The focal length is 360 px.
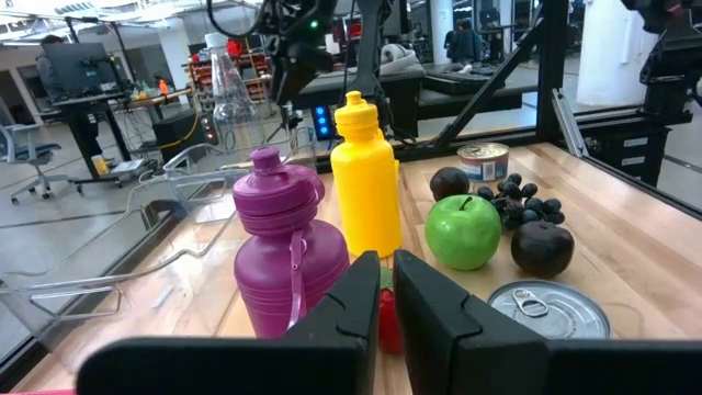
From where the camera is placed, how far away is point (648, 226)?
1.346 feet

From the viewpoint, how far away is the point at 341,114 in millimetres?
381

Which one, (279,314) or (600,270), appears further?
(600,270)

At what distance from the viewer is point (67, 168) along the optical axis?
439.4 cm

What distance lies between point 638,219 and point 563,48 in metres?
0.403

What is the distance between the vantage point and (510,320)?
0.212 ft

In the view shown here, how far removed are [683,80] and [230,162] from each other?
2.942 feet

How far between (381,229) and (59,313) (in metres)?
0.380

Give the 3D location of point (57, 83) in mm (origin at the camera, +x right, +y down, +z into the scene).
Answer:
(-3004, -1184, 3559)

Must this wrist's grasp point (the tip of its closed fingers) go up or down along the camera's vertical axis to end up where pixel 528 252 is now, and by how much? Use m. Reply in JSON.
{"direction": "down", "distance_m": 0.032}

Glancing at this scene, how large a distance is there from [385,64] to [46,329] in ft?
3.185

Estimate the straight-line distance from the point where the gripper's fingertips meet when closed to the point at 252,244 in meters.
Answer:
0.119

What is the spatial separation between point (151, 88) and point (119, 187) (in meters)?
1.390

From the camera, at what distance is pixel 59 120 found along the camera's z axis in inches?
152.44

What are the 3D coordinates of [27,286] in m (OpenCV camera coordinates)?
(-0.270, 0.071, 0.291)

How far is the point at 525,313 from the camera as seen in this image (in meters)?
0.282

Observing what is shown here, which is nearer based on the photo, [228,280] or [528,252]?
[528,252]

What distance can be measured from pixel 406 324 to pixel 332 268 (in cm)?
12.1

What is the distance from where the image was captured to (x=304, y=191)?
193 mm

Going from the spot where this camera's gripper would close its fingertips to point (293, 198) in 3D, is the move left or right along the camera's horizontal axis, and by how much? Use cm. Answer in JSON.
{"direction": "left", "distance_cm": 4.3}

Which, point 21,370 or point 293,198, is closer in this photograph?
point 293,198

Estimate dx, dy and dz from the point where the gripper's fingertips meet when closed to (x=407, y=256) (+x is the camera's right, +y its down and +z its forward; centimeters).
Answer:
(0.5, -0.3, -0.9)

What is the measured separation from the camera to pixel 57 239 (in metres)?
2.983

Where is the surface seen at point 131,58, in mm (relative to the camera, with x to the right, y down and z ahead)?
(-2876, -1832, 4534)

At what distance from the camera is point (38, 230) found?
3.229 metres

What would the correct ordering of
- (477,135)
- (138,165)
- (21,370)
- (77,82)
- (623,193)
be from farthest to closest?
(138,165)
(77,82)
(477,135)
(623,193)
(21,370)

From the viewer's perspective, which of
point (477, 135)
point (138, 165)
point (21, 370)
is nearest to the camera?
point (21, 370)
